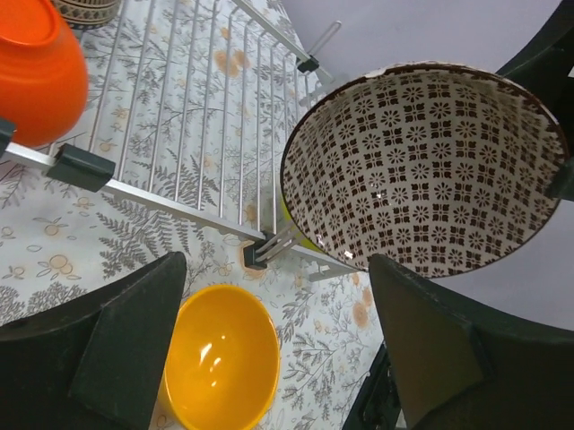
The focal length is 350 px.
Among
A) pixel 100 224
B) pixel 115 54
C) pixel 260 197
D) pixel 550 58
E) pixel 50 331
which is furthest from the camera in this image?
pixel 260 197

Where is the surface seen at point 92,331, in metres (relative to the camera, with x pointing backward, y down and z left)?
(-0.076, 0.025, 0.041)

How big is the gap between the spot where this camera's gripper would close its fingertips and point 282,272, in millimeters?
281

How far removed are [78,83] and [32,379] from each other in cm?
21.5

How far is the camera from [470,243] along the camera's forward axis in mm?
177

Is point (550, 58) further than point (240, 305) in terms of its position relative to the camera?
No

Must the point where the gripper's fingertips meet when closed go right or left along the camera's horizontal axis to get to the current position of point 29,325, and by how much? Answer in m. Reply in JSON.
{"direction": "left", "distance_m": 0.050}

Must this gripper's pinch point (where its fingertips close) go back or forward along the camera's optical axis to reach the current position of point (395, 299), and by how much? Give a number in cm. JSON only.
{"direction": "back", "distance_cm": 3.5}

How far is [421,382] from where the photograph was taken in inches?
3.70

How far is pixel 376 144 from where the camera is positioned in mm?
182

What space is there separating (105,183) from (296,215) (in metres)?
0.124

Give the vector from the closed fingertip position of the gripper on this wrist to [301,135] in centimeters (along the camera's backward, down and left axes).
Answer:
(-1.0, -5.5, -1.1)

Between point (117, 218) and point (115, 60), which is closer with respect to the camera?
point (117, 218)

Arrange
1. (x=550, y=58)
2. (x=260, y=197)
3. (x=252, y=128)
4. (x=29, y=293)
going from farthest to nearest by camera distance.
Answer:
(x=252, y=128) > (x=260, y=197) > (x=29, y=293) > (x=550, y=58)

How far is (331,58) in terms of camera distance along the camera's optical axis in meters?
0.668

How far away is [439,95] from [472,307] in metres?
0.099

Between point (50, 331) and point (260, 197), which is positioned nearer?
point (50, 331)

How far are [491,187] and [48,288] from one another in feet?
0.925

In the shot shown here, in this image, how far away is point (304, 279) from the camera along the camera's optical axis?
1.489 feet

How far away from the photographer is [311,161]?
17.6 centimetres

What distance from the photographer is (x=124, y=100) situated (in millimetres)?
335

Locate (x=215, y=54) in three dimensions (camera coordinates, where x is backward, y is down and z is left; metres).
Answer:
(-0.458, -0.215, 0.084)

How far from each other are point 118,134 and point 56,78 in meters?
0.119

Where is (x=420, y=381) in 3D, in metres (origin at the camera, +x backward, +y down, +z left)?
(-0.095, 0.044, -0.038)

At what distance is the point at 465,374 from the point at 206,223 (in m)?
0.234

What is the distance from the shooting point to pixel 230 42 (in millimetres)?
477

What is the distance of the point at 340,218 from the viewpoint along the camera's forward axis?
0.656ft
